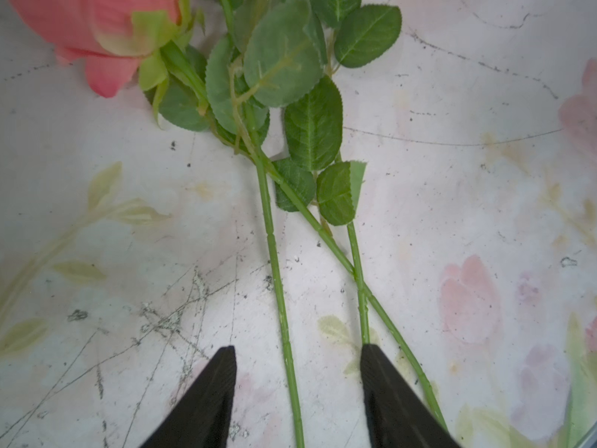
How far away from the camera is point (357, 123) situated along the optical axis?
0.565 ft

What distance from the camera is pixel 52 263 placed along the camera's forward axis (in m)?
0.139

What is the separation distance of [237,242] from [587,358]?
12.45 inches

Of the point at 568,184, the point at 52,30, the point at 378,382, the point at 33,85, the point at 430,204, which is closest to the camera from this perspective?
the point at 378,382

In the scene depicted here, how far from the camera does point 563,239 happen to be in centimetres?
21.3

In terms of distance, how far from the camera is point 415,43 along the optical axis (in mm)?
179

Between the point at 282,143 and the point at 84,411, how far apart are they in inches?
7.37

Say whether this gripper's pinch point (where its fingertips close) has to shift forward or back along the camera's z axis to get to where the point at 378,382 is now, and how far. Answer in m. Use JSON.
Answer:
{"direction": "back", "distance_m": 0.017}

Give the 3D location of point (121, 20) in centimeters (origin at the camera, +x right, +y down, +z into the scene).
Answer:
(-7.4, -8.0, 10.4)

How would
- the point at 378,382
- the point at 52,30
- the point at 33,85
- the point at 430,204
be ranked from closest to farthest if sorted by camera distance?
the point at 378,382 < the point at 52,30 < the point at 33,85 < the point at 430,204

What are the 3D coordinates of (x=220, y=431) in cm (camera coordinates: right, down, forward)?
(-2.5, 6.1, 8.1)

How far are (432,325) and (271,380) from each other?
0.123 meters

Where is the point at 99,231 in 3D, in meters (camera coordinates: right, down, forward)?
(-0.114, 0.004, 0.143)

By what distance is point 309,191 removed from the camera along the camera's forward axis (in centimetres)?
15.9

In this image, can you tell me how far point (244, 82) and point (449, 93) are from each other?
0.155 metres

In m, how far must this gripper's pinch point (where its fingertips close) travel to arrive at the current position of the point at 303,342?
0.079

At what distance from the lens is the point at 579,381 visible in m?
0.222

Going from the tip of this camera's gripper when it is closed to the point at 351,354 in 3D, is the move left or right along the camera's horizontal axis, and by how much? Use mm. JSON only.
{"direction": "right", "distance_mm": 37}

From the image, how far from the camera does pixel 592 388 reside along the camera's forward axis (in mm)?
226

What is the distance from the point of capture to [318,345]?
17.3 centimetres

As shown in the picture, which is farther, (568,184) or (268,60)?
(568,184)

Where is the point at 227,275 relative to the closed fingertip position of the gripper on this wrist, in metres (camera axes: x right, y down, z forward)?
(-0.045, -0.018, 0.063)

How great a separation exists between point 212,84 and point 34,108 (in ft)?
0.323

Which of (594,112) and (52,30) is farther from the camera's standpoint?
(594,112)

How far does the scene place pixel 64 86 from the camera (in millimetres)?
137

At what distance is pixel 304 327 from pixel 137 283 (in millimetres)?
106
